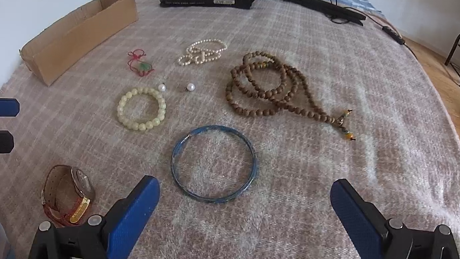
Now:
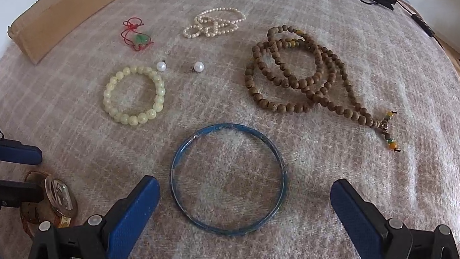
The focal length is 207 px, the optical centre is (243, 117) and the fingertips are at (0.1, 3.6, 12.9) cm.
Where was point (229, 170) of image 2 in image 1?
[214, 157]
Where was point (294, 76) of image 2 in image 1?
[262, 89]
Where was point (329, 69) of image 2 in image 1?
[293, 82]
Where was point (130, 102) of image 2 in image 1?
[138, 114]
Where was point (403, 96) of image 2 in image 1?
[361, 98]
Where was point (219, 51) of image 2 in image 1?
[206, 75]
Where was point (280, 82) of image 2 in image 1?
[251, 94]
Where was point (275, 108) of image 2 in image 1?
[247, 113]
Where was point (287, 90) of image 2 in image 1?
[257, 100]
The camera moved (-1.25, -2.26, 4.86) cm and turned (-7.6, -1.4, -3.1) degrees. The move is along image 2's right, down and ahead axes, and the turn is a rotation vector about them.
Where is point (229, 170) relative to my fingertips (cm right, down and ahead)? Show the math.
Match in image 1: (214, 157)
Lens distortion: small
Without the rotation = (214, 157) rotated by (7.6, 1.4, 3.1) degrees = (218, 128)
Shift in y = 128 - 170 = -42 px
Pixels from centre = 128 - 117 = 11 px
Depth = (focal length × move down - pixels from centre × move ahead) / shift = (207 × (-2.26) - 11 × 4.86) / (-42) = (-467.82 - 53.46) / (-42) = -521.28 / (-42) = 12.4 cm
Right of the camera = (x - centre x) × depth / focal length = (229 - 243) × 12.4 / 207 = -0.8 cm
Down from the camera = (y - centre y) × depth / focal length = (170 - 117) × 12.4 / 207 = 3.2 cm
From the fingertips = (right, down, depth) - fingertips = (-0.8, 3.2, 12.4) - (0.1, 3.6, 12.9) = (-0.9, -0.4, -0.5) cm
Between the fingers? yes
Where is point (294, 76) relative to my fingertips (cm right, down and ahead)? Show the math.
Match in image 1: (262, 89)
Lens distortion: small
Without the rotation = (262, 89) rotated by (7.6, 1.4, 3.1) degrees = (270, 62)
Shift in x = 270 - 294 = -24 px
Pixels from centre = 270 - 243 = 27 px
Depth = (focal length × move right - pixels from centre × move ahead) / shift = (207 × (-1.25) - 27 × 4.86) / (-24) = (-258.75 - 131.22) / (-24) = -389.97 / (-24) = 16.2 cm
Right of the camera = (x - centre x) × depth / focal length = (294 - 243) × 16.2 / 207 = 4.0 cm
Down from the camera = (y - centre y) × depth / focal length = (76 - 117) × 16.2 / 207 = -3.2 cm
From the fingertips = (right, down, depth) - fingertips = (4.0, -3.2, 16.2) - (0.1, 3.6, 12.9) = (3.9, -6.8, 3.3) cm
Between the fingers? no
